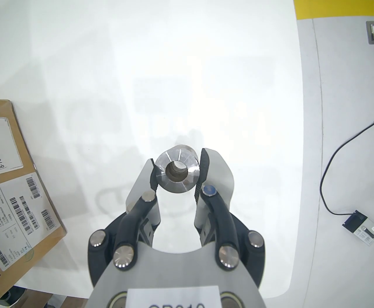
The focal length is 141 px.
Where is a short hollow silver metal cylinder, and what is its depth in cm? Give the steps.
Position in the image: (167, 164)
Endpoints: (174, 146), (180, 193)
Apparent size = √((180 - 174)² + (193 - 146)²) = 47 px
True size ≈ 3.9 cm
Depth = focal length × true size / apparent size = 141 × 3.9 / 47 = 11.7 cm
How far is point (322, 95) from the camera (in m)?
0.665
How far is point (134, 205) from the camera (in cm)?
8.3
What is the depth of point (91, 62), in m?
0.164
